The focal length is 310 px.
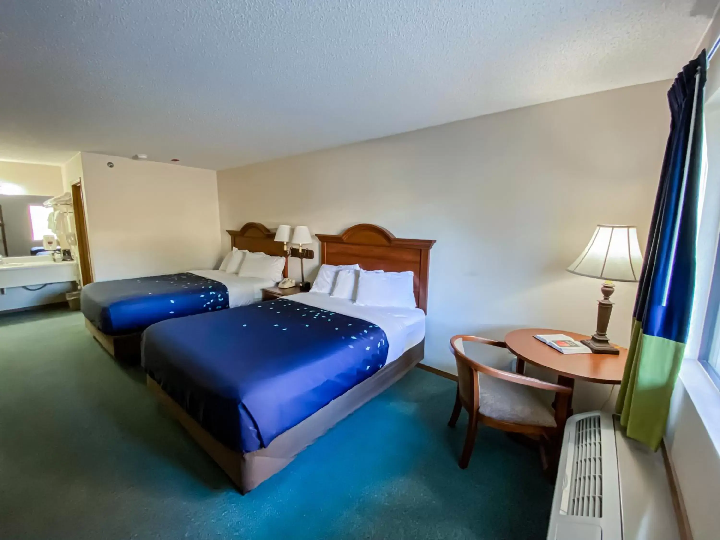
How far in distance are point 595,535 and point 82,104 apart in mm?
3818

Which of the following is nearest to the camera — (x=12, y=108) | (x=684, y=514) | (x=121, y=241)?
(x=684, y=514)

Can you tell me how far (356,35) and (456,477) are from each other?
93.6 inches

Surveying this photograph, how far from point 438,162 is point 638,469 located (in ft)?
7.86

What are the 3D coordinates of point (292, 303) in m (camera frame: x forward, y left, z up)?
(2.99, 0.65, -0.32)

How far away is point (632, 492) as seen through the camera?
1183mm

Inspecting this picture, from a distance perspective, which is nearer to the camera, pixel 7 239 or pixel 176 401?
pixel 176 401

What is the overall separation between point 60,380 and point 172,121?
247cm

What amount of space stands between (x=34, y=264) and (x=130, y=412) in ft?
12.2

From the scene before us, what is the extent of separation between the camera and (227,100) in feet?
7.37

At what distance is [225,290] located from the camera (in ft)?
11.9

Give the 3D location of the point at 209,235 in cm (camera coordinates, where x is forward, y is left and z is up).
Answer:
(534, 260, 60)

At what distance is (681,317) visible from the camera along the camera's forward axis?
4.14 feet

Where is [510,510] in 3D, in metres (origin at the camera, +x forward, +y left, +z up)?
(1.57, -0.77, -1.22)

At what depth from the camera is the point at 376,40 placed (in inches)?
58.7

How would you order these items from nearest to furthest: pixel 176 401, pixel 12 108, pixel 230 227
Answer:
1. pixel 176 401
2. pixel 12 108
3. pixel 230 227

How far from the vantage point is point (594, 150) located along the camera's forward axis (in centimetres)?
209

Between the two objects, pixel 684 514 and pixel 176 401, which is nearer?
pixel 684 514

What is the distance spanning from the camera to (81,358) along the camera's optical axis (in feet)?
10.3

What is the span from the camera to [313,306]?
2879 millimetres

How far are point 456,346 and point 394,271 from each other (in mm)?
1401

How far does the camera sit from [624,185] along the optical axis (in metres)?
2.00

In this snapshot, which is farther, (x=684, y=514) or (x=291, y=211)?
(x=291, y=211)
